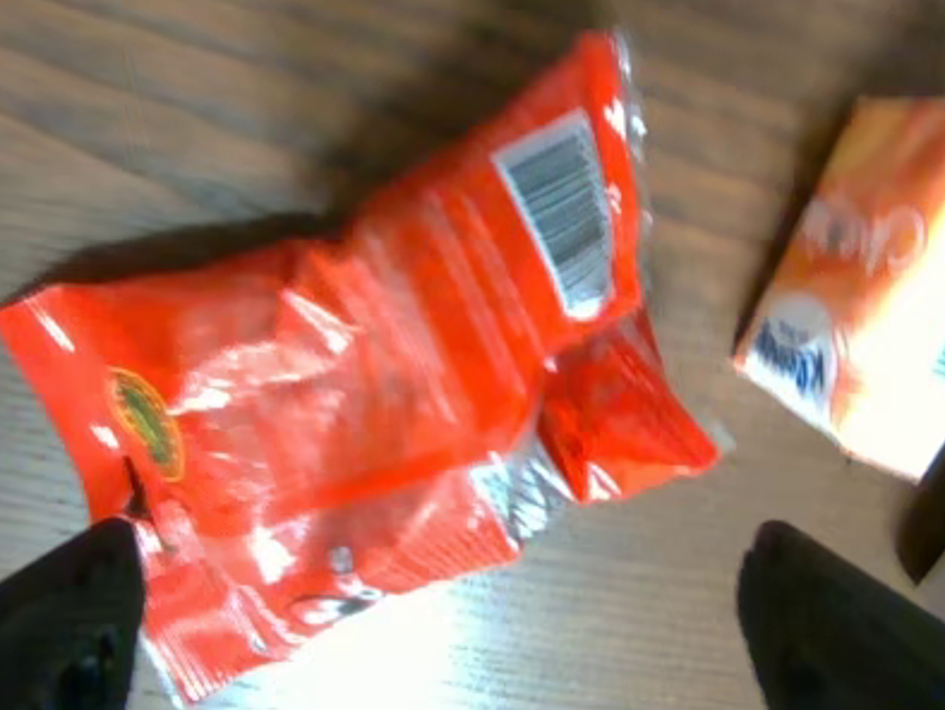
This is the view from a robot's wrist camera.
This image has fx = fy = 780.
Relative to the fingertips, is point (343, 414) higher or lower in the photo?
higher

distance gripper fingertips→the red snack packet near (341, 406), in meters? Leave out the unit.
0.068

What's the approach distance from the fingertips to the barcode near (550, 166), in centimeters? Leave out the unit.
7.9

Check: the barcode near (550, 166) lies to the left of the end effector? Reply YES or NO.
NO

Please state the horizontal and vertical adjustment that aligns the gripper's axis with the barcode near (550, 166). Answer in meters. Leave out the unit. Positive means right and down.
(0.024, -0.026)

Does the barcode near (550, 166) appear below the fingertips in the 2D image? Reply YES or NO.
NO

